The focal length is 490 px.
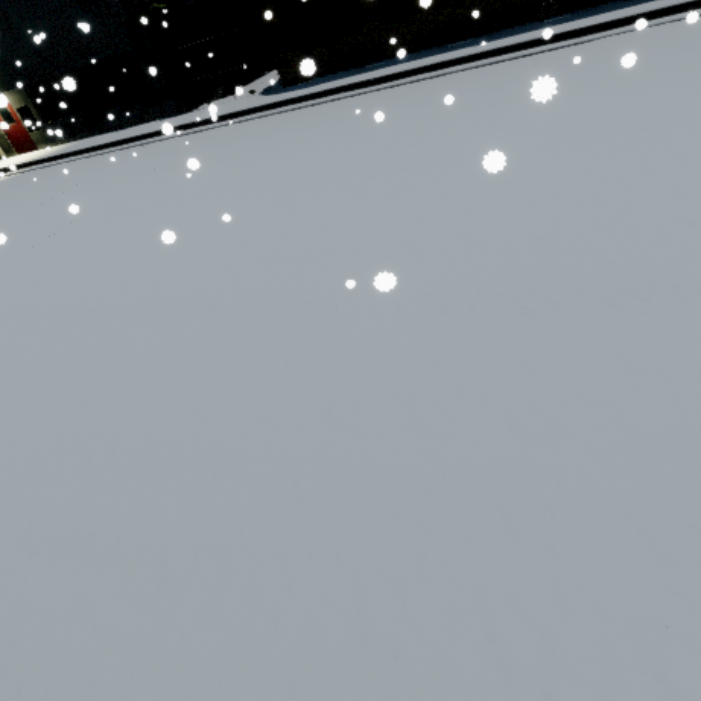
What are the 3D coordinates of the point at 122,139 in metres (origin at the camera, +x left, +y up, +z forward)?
(8.07, 7.47, 16.78)

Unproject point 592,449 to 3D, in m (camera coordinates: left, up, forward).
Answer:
(-1.38, -0.56, 2.84)

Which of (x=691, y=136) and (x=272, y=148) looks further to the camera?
(x=272, y=148)

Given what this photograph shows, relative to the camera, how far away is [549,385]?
328 centimetres

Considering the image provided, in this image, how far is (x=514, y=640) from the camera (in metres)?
2.20

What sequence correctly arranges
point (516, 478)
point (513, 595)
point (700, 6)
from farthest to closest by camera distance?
point (700, 6), point (516, 478), point (513, 595)

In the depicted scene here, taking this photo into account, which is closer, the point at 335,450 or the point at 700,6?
the point at 335,450

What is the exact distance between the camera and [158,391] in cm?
441

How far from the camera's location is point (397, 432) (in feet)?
10.8

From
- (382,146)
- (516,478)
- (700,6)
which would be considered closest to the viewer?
(516,478)

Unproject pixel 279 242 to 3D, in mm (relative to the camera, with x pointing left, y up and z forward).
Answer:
(960, 1444, 6423)

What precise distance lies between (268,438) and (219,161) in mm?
9466

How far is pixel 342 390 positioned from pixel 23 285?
22.4ft

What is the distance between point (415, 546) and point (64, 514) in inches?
100

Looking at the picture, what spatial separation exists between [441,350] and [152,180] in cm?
1025

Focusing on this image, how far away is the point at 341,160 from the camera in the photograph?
8.68 m

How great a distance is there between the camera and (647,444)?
9.13ft

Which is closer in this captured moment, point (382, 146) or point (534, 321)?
point (534, 321)

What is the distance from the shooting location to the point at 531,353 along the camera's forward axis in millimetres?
3580

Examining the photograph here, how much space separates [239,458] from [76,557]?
46.7 inches

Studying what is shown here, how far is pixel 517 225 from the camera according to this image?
16.8 ft

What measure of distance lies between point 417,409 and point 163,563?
1.89 m

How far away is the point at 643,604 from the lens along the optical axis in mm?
2187
